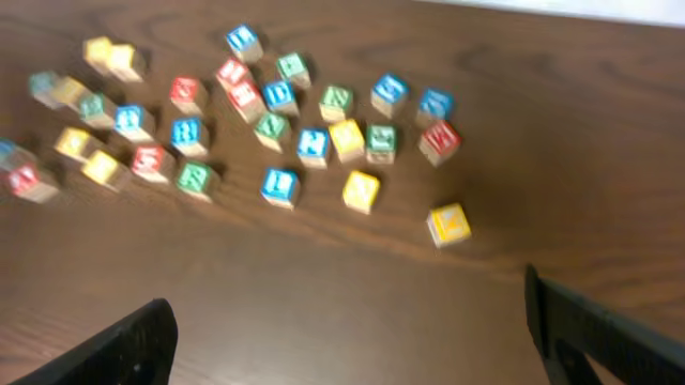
Input: If you reflected this image in a mirror held along its side edge, would the reflection show the blue block at (436,105) to the right or left of the yellow block at (101,166)?
Output: Left.
Input: When the blue block at (436,105) is pulled away from the yellow block at (101,166), which side of the blue block at (436,105) goes last, left or right?
Output: Left.
